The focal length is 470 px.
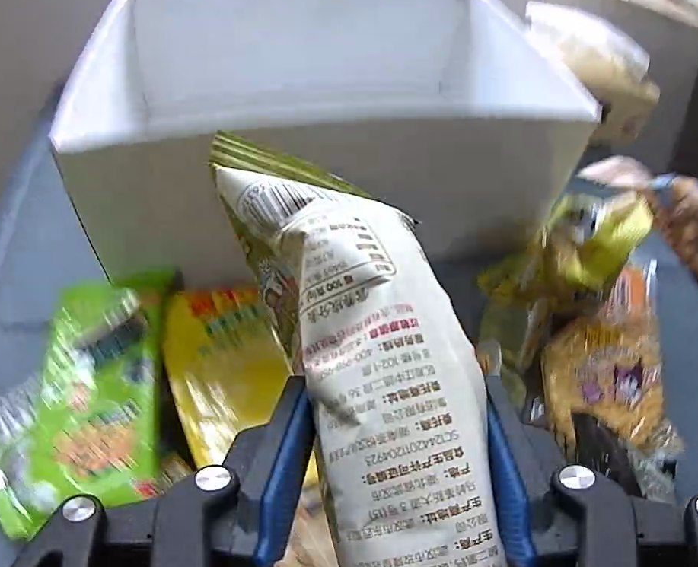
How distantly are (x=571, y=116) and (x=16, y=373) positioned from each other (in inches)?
13.97

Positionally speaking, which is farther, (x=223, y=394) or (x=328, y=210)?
(x=223, y=394)

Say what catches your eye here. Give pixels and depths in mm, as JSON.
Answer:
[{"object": "green bag", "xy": [76, 394], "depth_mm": 193}, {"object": "yellow bag", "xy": [222, 364], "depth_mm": 224}, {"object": "empty white box", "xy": [366, 153], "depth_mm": 216}]

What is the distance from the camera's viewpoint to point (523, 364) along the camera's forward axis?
0.802 ft

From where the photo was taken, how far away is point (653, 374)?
225 millimetres

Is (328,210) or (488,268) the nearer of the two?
(328,210)

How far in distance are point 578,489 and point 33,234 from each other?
1.174 feet

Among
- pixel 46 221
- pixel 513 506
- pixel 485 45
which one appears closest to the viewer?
pixel 513 506

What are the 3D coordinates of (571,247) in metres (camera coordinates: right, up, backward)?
(0.123, 0.019, -0.239)

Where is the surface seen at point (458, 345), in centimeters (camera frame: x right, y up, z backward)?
(2.4, -1.4, -10.2)

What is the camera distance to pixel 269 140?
197 millimetres

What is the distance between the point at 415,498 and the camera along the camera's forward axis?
8.2cm

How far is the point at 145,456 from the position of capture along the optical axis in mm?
171

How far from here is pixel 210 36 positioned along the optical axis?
0.331 m

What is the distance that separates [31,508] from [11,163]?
50.1cm

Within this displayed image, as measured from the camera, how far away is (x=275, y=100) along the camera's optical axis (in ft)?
1.275

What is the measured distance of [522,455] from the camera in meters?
0.082

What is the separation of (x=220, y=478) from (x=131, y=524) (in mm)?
20
